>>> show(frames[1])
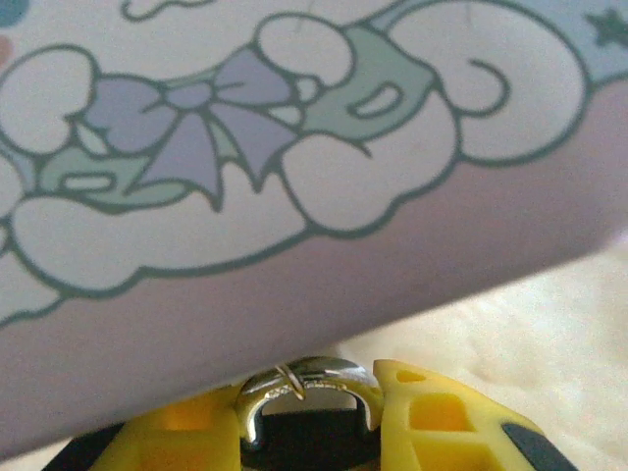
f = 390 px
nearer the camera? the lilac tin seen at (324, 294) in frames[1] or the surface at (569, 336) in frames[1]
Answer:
The lilac tin seen at (324, 294) in frames[1].
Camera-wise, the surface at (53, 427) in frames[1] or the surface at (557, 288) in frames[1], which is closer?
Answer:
The surface at (53, 427) in frames[1].
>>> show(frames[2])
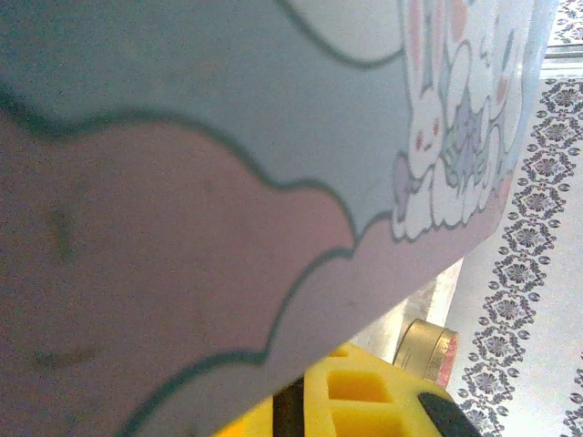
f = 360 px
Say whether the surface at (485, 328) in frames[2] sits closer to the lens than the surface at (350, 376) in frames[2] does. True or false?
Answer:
False.
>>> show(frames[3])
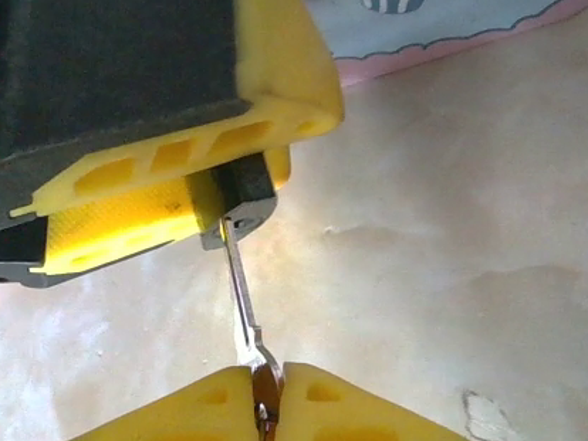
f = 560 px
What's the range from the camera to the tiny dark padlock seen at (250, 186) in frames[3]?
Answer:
0.11 m.
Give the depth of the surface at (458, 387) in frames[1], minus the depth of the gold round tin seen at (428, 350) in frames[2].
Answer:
-0.27 m.
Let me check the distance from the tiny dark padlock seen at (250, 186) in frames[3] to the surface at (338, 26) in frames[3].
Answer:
0.04 m.
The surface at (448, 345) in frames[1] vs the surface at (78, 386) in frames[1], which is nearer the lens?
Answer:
The surface at (78, 386) in frames[1].
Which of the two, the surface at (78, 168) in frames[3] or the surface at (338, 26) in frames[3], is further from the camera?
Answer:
The surface at (338, 26) in frames[3].
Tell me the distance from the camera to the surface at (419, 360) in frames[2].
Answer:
0.34 m.
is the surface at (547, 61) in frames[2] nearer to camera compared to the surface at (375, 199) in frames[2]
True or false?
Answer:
False.
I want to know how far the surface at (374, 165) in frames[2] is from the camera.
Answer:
0.06 m.
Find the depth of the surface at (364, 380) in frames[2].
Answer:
0.07 m.
